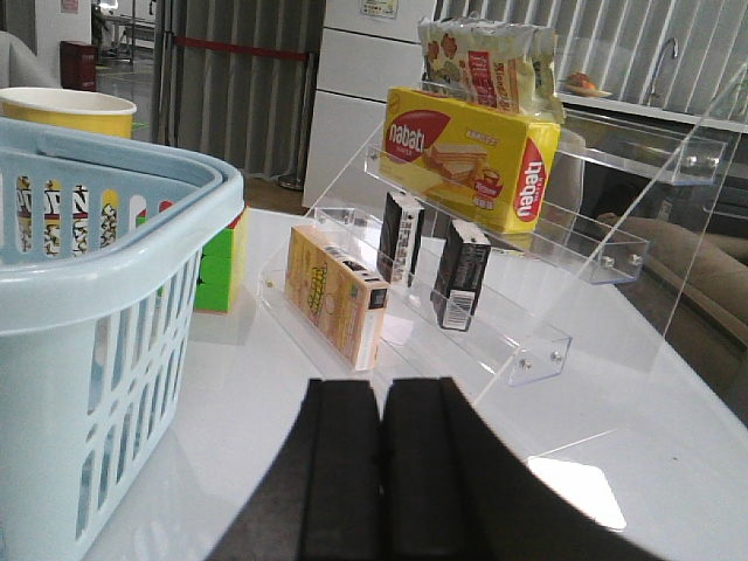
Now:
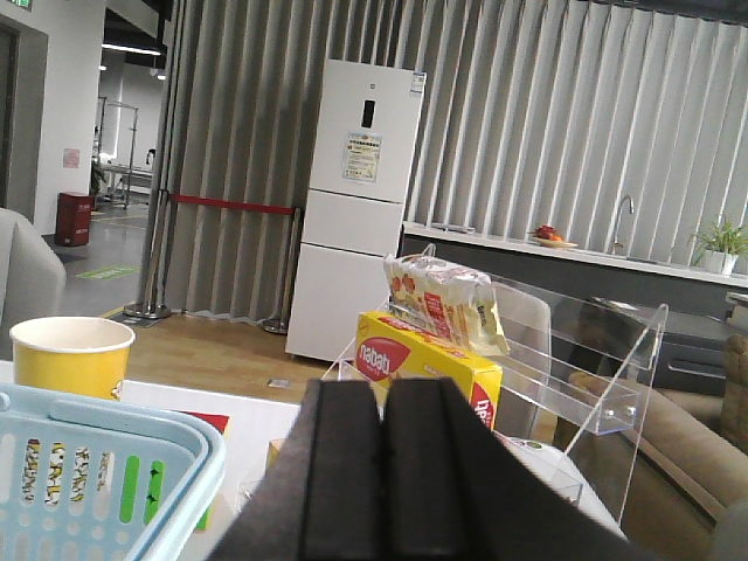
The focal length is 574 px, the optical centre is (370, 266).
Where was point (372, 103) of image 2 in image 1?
out of view
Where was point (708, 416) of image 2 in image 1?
[740, 256]
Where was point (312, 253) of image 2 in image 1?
[328, 101]
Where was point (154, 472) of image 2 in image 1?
hidden
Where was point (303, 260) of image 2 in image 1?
[318, 109]
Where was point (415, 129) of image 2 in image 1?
out of view
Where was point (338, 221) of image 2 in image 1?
[355, 65]
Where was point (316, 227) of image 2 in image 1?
[331, 72]
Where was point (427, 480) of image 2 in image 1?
on the gripper
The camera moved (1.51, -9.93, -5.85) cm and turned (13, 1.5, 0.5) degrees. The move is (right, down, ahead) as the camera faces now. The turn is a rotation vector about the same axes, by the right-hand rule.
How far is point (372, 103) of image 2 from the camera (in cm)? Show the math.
Same point in image 1: out of view, so can't triangulate
Depth ≈ 355.5 cm
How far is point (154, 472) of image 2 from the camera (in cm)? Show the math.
Same point in image 1: hidden, so can't triangulate
Depth ≈ 43.7 cm
